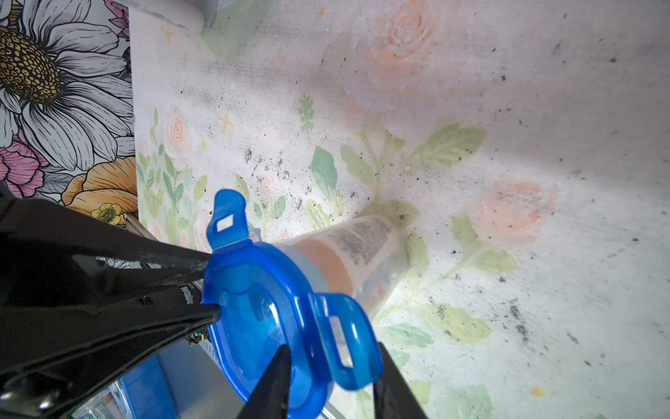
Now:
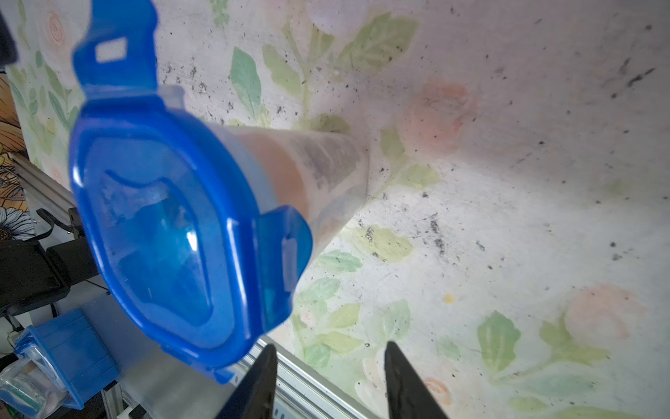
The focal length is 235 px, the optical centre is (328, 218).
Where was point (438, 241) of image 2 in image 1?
[520, 327]
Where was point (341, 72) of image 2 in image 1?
[411, 168]
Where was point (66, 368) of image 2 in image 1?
[138, 405]
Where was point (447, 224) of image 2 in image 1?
[530, 311]
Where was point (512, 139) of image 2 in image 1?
[598, 234]
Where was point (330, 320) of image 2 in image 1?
hidden
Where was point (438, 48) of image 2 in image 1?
[508, 152]
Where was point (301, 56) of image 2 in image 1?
[374, 154]
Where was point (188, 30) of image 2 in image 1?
[279, 132]
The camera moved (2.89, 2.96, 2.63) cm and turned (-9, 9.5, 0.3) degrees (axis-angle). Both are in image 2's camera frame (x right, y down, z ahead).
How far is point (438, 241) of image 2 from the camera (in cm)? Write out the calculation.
In image 1: (520, 327)
Lens distortion: small, but non-square pixels can throw off triangulation
Estimated depth ~ 18.7 cm
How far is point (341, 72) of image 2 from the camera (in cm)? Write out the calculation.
In image 1: (411, 168)
Lens distortion: small, but non-square pixels can throw off triangulation
Estimated depth ~ 17.8 cm
